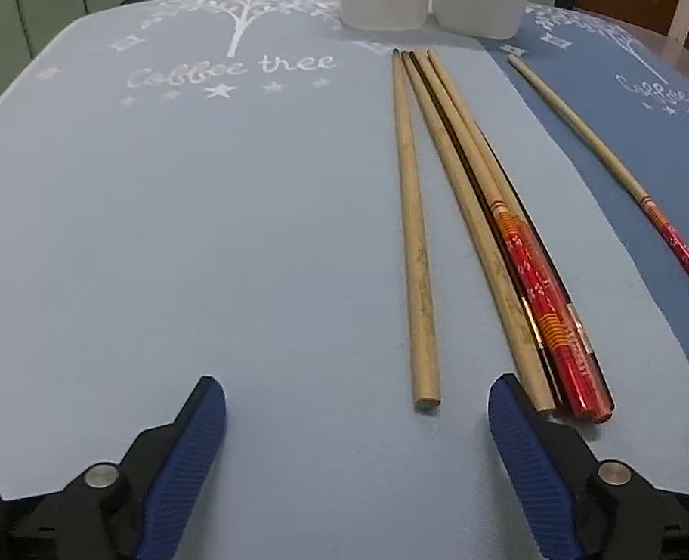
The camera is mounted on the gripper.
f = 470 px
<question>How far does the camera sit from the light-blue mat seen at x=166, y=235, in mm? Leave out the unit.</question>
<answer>169</answer>
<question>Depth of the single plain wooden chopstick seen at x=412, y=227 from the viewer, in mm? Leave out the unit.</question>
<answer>170</answer>
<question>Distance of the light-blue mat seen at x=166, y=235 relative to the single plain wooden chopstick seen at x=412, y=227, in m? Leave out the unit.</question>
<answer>0.094</answer>
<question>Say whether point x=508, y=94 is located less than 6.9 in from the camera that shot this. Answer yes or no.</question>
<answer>no</answer>
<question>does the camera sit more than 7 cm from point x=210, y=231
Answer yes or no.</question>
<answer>yes</answer>
